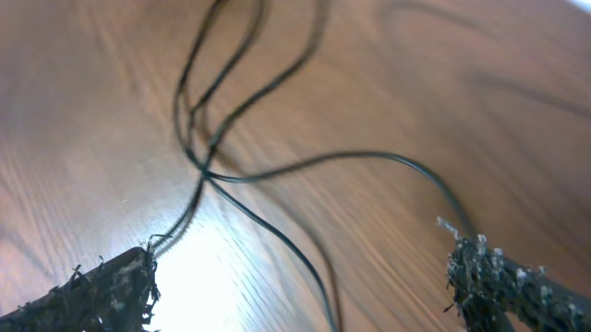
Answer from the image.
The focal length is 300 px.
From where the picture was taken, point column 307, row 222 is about 27 centimeters away.
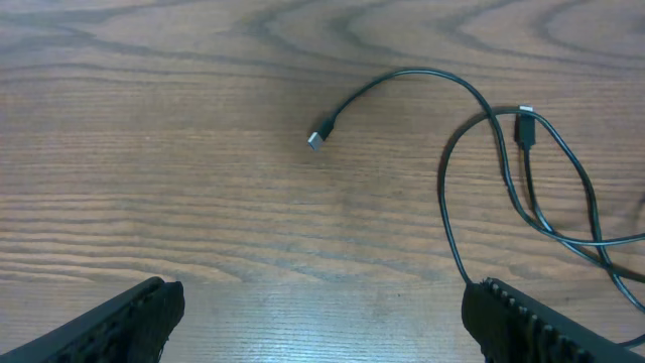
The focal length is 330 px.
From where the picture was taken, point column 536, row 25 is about 33 centimeters away.
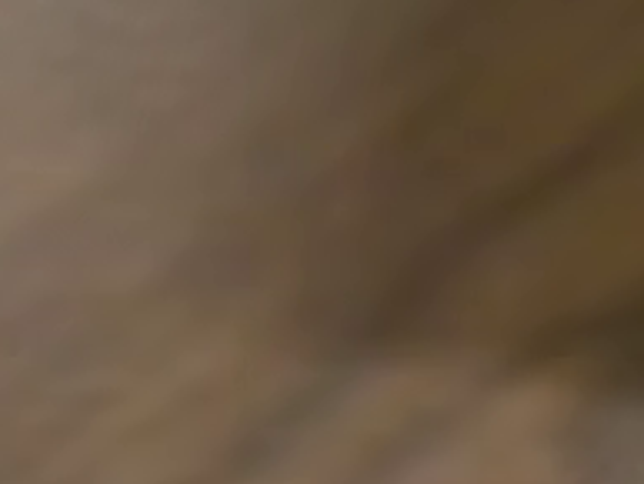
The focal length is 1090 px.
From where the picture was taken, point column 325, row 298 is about 21 centimeters away.
